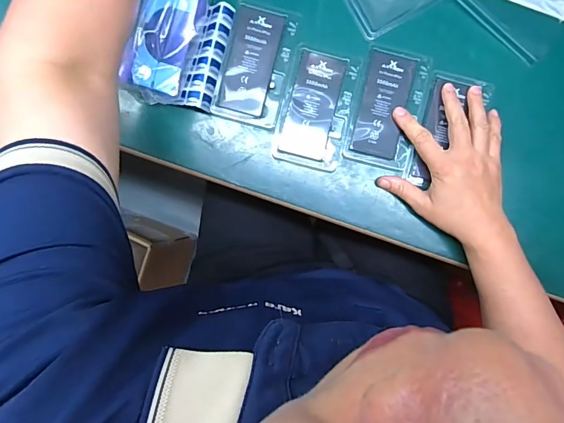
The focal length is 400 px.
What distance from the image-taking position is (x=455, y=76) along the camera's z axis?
0.423 meters

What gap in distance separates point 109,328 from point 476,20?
0.461m

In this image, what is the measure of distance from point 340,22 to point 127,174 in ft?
3.162

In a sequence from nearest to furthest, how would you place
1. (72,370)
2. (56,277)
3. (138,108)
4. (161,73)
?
(72,370), (56,277), (161,73), (138,108)

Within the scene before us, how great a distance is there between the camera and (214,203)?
65.1cm

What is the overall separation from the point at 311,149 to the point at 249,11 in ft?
0.536

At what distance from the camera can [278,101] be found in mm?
440

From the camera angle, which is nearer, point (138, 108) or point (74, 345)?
point (74, 345)

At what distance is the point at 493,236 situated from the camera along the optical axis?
1.264ft

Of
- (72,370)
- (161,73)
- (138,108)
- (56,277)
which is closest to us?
(72,370)

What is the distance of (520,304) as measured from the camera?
0.388 metres

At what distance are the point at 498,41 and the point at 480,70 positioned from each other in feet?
0.132

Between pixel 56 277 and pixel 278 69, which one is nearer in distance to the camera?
pixel 56 277

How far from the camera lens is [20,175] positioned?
0.258m

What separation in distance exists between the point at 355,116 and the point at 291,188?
0.350 feet

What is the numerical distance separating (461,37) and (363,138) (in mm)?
156

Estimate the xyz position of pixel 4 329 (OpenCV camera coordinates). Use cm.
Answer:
(-13.1, 5.6, 20.0)

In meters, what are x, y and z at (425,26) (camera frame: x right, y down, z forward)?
(0.158, -0.204, 0.425)

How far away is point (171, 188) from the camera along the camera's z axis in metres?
1.249

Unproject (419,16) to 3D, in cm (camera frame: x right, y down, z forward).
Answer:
(15.1, -21.3, 42.4)

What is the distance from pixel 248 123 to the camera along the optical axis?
1.464 ft

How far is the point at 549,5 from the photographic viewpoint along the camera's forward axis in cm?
41.7

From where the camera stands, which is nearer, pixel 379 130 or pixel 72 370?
pixel 72 370
